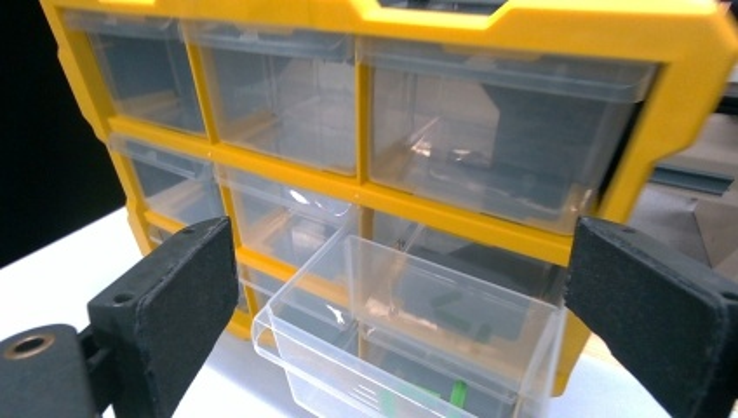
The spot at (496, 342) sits 19.6 centimetres from the camera.
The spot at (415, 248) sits 22.9 centimetres from the camera.
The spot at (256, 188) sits 25.9 centimetres from the camera.
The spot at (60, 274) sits 46.2 centimetres from the camera.
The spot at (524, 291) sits 20.9 centimetres from the camera.
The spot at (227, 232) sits 9.2 centimetres from the camera.
